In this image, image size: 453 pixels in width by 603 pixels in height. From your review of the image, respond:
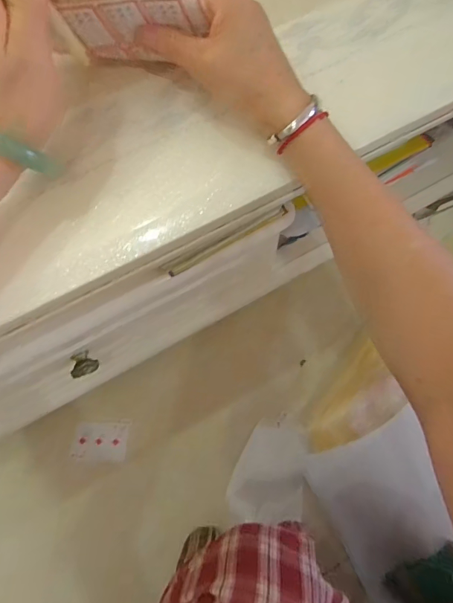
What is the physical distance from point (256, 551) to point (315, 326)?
0.417m

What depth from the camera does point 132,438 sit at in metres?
0.723

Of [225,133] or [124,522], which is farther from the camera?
[124,522]

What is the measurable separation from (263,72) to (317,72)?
100 mm

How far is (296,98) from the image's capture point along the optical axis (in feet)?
0.851

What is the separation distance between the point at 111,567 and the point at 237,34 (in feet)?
2.397

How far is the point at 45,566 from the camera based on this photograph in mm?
706

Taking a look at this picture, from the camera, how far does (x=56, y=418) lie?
715mm

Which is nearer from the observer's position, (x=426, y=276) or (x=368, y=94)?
(x=426, y=276)

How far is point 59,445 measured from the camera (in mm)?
715

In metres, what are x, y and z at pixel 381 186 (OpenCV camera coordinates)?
(0.104, -0.077, 0.264)

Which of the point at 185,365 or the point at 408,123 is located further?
the point at 185,365

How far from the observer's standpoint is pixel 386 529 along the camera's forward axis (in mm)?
606

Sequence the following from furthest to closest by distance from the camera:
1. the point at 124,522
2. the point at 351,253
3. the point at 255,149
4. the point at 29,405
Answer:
the point at 124,522 → the point at 29,405 → the point at 255,149 → the point at 351,253

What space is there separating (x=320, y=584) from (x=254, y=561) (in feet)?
0.161

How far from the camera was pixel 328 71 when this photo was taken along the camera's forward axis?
325mm

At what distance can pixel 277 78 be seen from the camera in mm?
256

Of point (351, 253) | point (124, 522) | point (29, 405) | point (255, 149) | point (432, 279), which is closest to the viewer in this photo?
point (432, 279)

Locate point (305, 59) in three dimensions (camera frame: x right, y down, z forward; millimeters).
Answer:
(67, -207, 329)

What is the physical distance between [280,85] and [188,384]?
1.810 ft

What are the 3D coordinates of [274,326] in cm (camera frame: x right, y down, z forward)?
(8.4, 3.7, 71.2)

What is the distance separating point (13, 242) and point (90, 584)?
23.09 inches

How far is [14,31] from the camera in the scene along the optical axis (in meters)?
0.231
